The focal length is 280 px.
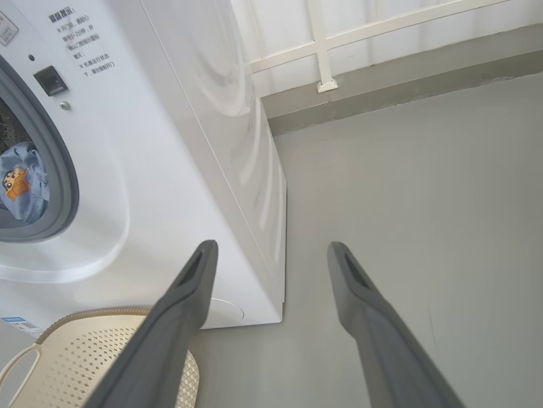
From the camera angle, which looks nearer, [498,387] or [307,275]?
[498,387]

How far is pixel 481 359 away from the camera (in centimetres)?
33.5

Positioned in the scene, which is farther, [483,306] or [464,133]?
[464,133]

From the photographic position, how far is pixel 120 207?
0.989 feet

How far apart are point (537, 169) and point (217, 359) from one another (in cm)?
67.5

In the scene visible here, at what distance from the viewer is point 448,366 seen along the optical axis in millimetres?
341

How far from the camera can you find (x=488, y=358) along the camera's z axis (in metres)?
0.33

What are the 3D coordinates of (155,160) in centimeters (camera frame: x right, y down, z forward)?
(-10.6, -4.0, 24.8)

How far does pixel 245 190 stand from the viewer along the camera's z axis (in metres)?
0.38

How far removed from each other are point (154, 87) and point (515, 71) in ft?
3.27

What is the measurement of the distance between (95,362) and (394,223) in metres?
0.61

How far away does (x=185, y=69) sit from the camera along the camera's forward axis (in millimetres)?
261

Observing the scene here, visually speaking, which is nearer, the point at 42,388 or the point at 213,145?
the point at 213,145

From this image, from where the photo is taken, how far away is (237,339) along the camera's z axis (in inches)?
17.85

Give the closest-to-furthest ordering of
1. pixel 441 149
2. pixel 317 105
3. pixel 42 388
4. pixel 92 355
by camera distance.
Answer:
pixel 42 388
pixel 92 355
pixel 441 149
pixel 317 105

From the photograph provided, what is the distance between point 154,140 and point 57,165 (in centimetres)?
12.7

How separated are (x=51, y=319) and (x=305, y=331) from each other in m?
0.46

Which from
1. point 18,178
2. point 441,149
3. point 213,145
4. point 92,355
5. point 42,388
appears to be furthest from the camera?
point 441,149

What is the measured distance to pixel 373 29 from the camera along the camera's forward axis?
80.6cm

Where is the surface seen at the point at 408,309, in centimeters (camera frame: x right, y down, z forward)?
(20.0, 15.4, 40.9)

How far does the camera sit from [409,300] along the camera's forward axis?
0.42 m

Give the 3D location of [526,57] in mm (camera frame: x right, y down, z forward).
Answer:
(700, -402, 745)

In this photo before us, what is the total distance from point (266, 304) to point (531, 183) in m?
0.53
